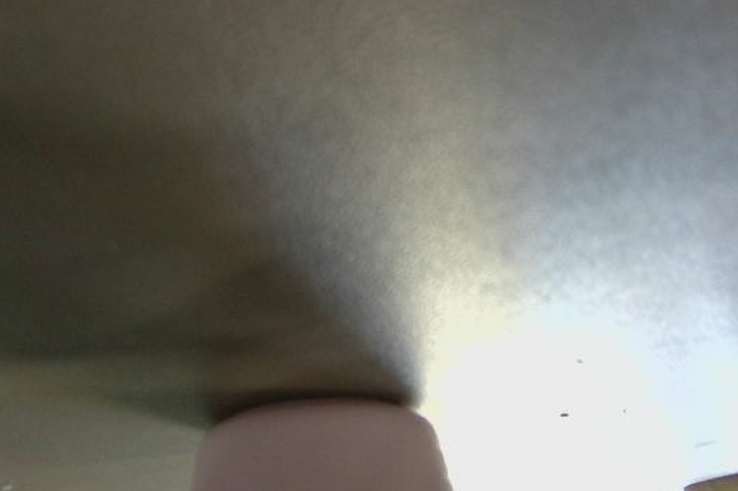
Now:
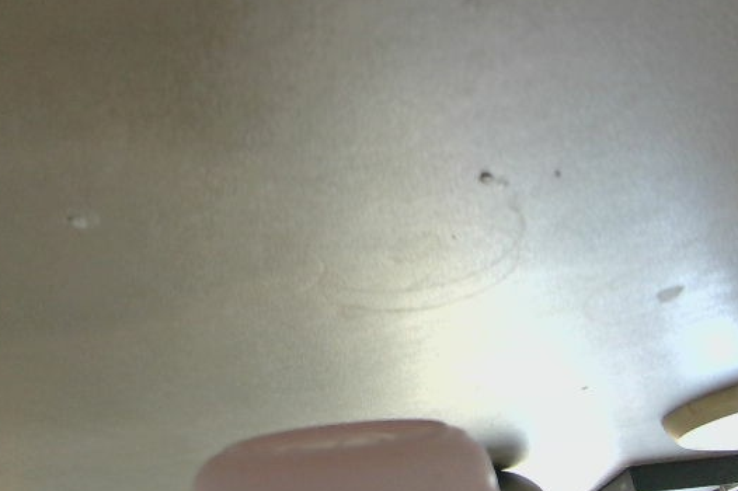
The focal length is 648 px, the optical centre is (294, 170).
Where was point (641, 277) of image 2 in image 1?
[685, 445]
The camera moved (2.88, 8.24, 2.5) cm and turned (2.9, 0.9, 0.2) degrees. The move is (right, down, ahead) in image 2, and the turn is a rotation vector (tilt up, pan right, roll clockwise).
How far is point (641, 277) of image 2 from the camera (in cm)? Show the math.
Same point in image 1: (685, 445)
Lens distortion: small
Without the rotation = (685, 445) rotated by (-2.9, -0.9, -0.2) degrees = (681, 480)
Disparity in y = 480 − 277 = 203 px
Pixels from centre = 480 − 170 = 310 px
Depth = (focal length × move down − pixels from centre × move ahead) / disparity = (648 × 8.24 − 310 × 2.5) / 203 = (5339.52 − 775) / 203 = 4564.52 / 203 = 22.5 cm
